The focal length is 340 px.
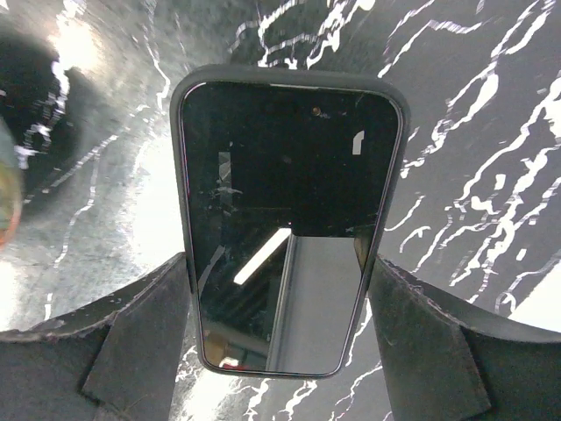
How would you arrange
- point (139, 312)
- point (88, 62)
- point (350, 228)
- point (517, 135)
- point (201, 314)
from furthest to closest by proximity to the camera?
point (517, 135) → point (88, 62) → point (201, 314) → point (350, 228) → point (139, 312)

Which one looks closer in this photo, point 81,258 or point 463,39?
point 463,39

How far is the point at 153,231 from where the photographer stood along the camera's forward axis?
0.234 m

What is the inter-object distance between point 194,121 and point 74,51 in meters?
0.139

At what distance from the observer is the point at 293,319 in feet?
0.505

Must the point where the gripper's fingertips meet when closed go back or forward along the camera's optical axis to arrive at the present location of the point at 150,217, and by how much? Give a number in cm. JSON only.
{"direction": "forward", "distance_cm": 8.1}

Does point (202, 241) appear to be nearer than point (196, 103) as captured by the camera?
No

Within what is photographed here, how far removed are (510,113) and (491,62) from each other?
38 mm

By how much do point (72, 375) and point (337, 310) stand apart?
109 mm

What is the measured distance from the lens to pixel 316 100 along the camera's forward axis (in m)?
0.102

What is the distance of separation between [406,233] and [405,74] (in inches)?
4.37

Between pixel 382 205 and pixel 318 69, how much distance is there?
12.1 cm

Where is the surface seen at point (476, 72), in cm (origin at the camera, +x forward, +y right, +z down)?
(21.7, 12.3, -9.1)

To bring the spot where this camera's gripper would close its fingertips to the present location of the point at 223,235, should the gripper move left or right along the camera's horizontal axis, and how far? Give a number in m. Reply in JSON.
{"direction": "left", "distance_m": 0.021}

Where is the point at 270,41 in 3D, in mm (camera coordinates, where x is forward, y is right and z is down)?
(199, -8, -101)

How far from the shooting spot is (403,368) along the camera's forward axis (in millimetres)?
102

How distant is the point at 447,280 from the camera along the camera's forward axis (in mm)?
273

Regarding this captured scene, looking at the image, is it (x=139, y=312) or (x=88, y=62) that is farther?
(x=88, y=62)

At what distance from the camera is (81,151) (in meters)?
0.211

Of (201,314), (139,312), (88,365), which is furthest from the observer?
(201,314)

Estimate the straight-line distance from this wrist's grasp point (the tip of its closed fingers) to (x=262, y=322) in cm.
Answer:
3.1

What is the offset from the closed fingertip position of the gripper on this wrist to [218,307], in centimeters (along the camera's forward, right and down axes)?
(0.1, -2.7, 2.1)

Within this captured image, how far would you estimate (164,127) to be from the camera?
0.691 feet

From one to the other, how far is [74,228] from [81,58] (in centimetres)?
10.7

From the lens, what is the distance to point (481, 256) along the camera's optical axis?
26.9cm

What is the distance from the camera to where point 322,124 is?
106 mm

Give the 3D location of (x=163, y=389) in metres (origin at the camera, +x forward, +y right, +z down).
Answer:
(0.108, -0.038, 0.056)
